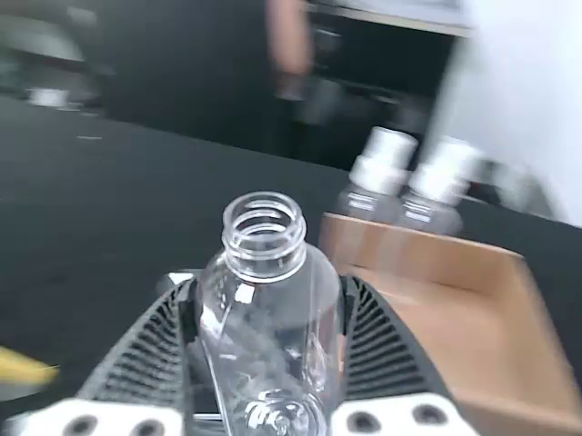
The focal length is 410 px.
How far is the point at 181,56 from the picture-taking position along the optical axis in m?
0.777

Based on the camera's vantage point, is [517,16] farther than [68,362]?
Yes

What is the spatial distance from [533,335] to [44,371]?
0.329 metres

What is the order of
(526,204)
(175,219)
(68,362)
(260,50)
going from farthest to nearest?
1. (526,204)
2. (260,50)
3. (175,219)
4. (68,362)

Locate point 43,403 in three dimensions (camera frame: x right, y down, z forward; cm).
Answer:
(-15.0, 11.8, 25.5)

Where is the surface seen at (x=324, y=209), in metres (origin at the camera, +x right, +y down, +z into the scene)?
(0.038, -0.005, 0.408)

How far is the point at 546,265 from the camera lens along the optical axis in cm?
40.5

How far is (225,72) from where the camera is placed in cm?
78.2

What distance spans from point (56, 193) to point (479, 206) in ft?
1.426

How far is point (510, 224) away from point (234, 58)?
1.811ft

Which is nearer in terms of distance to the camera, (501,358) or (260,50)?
(501,358)

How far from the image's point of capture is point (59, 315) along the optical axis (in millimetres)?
299

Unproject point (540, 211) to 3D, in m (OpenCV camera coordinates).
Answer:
(0.649, -0.007, 1.056)

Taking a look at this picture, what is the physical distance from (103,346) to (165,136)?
0.880 feet

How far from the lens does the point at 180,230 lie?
367 millimetres

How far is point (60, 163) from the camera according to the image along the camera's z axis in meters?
0.426

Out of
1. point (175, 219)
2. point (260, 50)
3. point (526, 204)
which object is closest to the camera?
point (175, 219)

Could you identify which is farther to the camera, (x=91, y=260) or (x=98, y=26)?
(x=98, y=26)

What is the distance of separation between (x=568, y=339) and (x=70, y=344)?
38.5 centimetres

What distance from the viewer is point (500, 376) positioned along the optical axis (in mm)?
300

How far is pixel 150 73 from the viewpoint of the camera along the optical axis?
80.8cm

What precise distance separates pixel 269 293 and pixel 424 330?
0.249 m

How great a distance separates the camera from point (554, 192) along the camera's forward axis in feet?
3.340
